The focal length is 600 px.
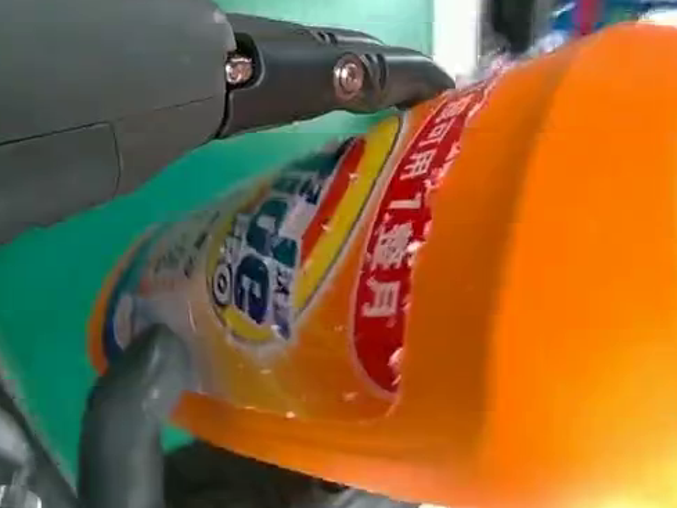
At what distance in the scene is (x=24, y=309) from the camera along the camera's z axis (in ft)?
1.02

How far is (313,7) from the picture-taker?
567 millimetres

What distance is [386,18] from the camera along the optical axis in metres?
0.73

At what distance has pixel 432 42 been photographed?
2.936 feet
